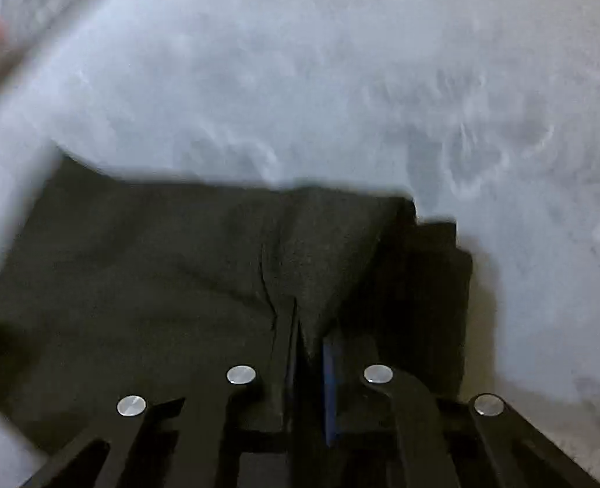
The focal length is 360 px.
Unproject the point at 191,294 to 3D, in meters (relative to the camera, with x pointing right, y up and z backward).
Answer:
(-0.057, -0.027, -0.180)

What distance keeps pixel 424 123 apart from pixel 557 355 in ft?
0.57

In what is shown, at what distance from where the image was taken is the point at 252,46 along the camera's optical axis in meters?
0.33

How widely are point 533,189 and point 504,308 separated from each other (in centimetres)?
8.3

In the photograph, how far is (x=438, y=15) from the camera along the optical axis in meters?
0.30

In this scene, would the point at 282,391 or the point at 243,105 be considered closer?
the point at 282,391

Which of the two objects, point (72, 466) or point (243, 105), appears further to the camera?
point (243, 105)

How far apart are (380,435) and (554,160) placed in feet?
0.73

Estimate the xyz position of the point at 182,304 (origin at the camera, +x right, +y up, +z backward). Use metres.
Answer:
(-0.061, -0.032, -0.179)

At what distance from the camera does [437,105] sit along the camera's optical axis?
0.24 meters

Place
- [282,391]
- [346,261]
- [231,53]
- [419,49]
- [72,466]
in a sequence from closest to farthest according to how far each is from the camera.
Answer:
[72,466], [282,391], [346,261], [419,49], [231,53]

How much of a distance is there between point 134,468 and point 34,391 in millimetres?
180

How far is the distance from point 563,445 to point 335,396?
14.5 centimetres

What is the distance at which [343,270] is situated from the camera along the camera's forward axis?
0.13 meters

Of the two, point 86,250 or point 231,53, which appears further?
point 231,53

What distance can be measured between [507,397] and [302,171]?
18.2cm

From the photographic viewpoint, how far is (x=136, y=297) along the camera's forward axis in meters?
0.19

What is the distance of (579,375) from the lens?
13.5cm

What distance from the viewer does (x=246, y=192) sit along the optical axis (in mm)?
204

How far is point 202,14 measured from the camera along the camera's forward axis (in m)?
0.41

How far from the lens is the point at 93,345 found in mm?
176

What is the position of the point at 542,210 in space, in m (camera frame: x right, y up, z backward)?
(0.148, 0.018, -0.183)

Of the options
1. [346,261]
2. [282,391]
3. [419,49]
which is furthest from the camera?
[419,49]
